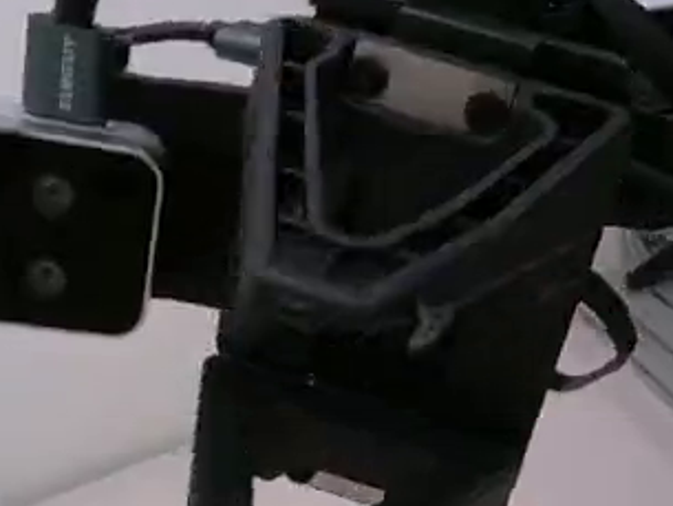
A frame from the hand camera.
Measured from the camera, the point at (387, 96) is 14.4 cm away.
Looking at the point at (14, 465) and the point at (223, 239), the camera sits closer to the point at (223, 239).
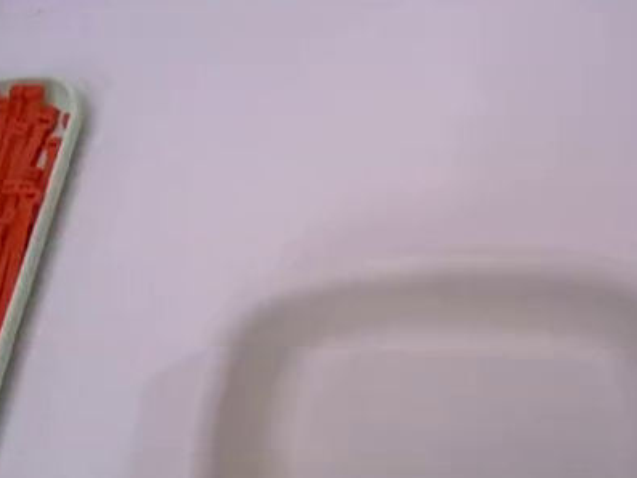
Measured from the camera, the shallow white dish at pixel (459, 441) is 24.6 cm away.
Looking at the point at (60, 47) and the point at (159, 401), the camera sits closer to the point at (159, 401).
